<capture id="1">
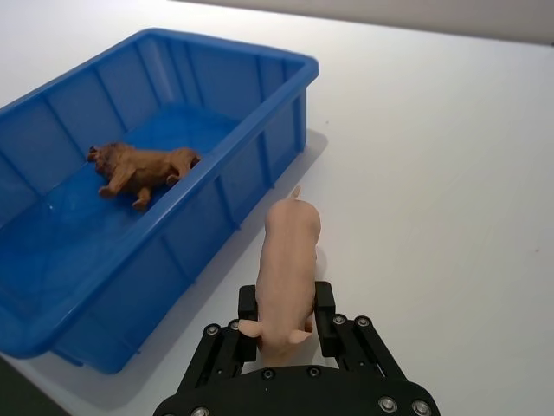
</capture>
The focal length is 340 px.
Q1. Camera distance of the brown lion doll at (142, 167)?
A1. 25.1 centimetres.

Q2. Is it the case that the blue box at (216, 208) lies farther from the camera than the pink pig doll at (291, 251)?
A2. Yep.

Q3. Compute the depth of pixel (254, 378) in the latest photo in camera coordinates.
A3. 10.8 centimetres.

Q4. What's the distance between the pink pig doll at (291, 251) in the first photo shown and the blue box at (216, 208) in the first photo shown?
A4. 6.2 centimetres.

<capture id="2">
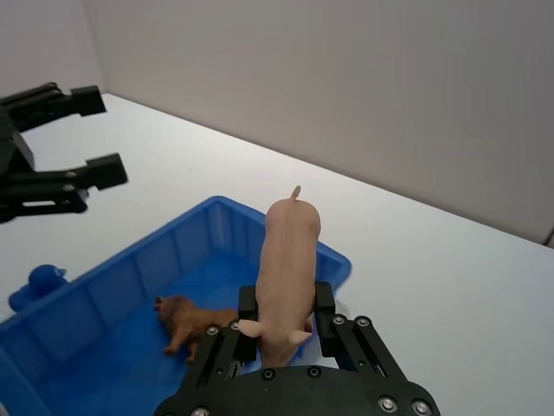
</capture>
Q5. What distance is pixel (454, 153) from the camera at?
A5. 46.1 centimetres.

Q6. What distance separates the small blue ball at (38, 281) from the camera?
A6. 32.7 centimetres.

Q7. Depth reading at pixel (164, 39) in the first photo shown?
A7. 30.2 centimetres.

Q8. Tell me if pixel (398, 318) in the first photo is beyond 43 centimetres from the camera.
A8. Nope.

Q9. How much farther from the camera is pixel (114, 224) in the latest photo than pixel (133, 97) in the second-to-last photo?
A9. 14.6 centimetres.

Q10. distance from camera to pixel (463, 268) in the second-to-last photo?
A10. 20.7 centimetres.

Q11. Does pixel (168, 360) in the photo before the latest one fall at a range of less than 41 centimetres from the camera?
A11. Yep.

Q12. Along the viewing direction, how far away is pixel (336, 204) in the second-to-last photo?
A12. 25.0 centimetres.

